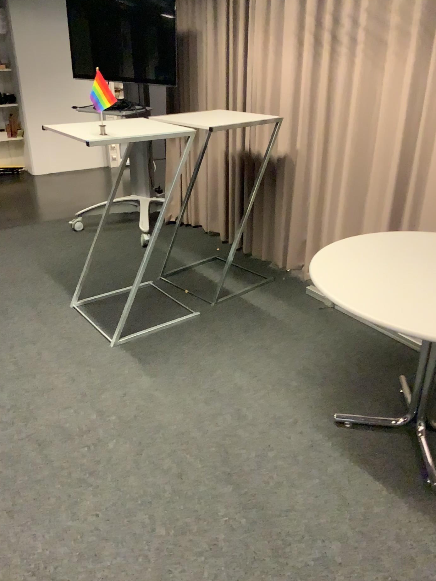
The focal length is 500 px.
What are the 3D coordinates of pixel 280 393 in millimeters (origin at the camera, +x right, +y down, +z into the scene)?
(296, 490, 2370)

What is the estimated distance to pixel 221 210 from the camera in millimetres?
4124

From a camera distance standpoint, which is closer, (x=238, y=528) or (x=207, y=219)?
(x=238, y=528)

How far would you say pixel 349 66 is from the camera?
2779 millimetres

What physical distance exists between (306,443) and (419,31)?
2.00m

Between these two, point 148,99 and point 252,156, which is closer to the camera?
point 252,156

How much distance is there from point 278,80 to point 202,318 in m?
1.60

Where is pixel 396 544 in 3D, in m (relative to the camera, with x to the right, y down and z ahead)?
(0.58, 0.83, 1.65)

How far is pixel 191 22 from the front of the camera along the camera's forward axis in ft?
12.7

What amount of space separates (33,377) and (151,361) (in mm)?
585

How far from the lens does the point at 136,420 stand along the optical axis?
7.22 ft

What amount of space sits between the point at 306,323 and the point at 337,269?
43.8 inches

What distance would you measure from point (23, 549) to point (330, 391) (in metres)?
1.43

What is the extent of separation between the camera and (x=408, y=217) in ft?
8.92

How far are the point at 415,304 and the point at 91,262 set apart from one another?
2.69 metres

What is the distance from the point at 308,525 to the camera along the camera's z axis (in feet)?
5.60

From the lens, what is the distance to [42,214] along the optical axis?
4.82 metres

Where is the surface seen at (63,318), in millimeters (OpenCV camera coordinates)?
(-931, 171, 3019)

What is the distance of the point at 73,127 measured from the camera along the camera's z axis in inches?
108

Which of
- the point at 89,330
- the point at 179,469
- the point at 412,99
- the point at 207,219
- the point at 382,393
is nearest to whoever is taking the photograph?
the point at 179,469

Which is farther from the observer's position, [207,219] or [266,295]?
[207,219]

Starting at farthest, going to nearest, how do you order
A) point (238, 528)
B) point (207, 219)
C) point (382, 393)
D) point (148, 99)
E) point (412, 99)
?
point (207, 219) > point (148, 99) > point (412, 99) > point (382, 393) > point (238, 528)

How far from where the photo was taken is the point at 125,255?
392 cm
